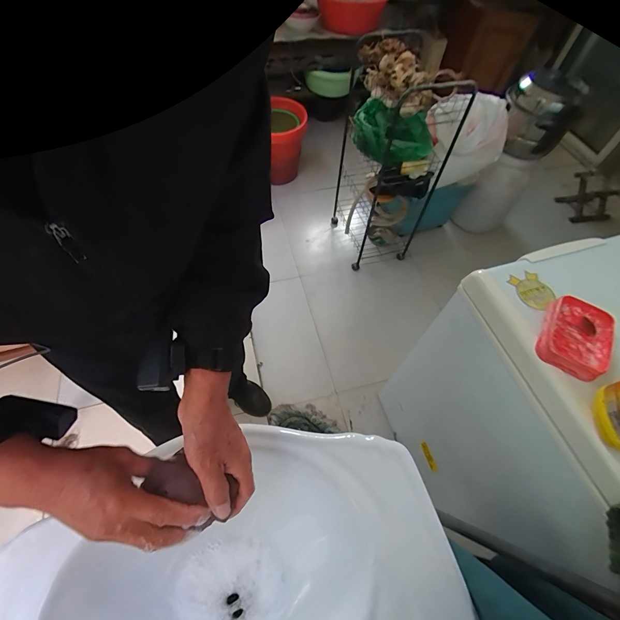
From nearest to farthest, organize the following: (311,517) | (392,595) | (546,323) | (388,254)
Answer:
(392,595)
(311,517)
(546,323)
(388,254)

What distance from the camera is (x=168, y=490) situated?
0.333 meters

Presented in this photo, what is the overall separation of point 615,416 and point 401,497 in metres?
0.290

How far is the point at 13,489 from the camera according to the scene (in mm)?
293

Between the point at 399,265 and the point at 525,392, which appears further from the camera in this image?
the point at 399,265

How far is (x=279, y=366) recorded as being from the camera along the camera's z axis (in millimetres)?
1320

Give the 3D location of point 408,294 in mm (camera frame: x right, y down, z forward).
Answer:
(439, -68, 1425)

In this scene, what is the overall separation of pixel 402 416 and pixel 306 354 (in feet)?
1.478

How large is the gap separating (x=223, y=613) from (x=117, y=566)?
16.5cm

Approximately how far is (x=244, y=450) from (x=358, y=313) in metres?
1.138

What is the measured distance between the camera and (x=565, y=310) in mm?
517

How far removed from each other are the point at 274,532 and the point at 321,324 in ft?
3.263

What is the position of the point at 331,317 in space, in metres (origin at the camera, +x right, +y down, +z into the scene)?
(0.099, 0.034, 1.462)

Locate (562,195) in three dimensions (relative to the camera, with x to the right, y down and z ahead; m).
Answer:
(1.282, -0.582, 1.617)

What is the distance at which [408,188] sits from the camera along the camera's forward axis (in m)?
1.278

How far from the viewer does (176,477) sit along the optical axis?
340 mm

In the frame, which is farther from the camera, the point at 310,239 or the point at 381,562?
the point at 310,239

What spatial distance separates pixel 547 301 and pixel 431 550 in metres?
0.419

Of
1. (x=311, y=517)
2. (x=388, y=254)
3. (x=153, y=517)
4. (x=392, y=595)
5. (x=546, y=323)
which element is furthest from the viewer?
(x=388, y=254)

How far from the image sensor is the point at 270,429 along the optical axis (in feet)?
1.596

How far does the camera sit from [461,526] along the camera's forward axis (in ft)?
2.044

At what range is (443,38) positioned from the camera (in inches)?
69.02
